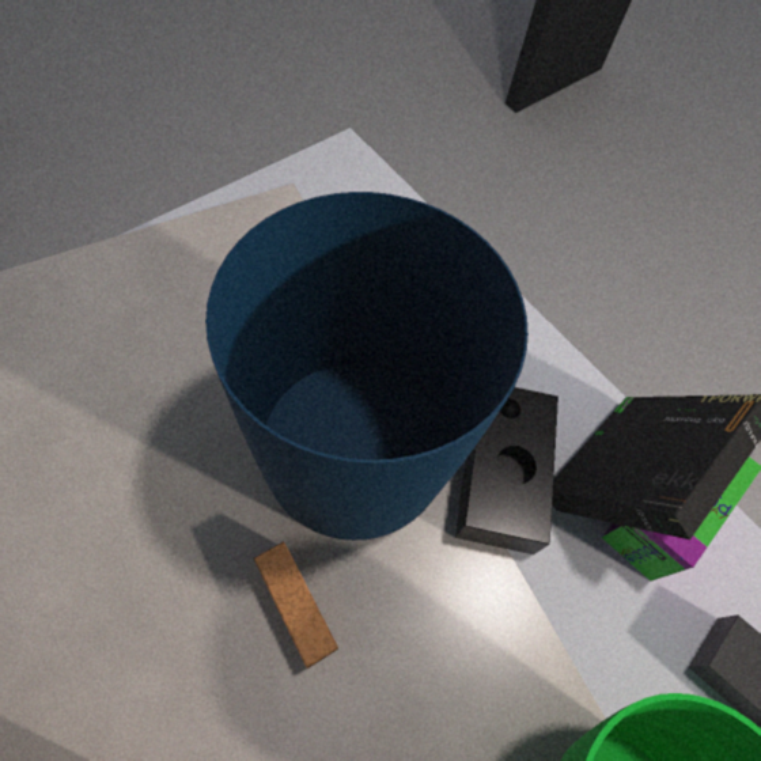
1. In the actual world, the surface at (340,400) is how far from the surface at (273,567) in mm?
108 mm
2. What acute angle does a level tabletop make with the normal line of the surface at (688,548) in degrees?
90 degrees
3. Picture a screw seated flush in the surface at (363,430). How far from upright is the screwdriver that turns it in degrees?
0 degrees
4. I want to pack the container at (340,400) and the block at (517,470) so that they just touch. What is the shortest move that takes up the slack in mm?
9 mm
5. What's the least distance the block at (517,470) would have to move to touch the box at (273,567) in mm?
84 mm
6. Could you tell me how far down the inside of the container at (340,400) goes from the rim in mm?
141 mm
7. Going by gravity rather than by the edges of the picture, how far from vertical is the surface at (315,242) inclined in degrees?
1 degree
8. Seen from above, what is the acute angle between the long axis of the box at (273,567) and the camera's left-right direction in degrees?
59 degrees
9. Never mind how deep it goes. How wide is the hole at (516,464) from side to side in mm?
23 mm
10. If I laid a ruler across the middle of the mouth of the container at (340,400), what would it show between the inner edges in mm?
120 mm
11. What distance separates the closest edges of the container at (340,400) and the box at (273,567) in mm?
14 mm
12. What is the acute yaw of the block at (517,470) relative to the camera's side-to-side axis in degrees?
79 degrees
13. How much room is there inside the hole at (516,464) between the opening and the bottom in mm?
14 mm
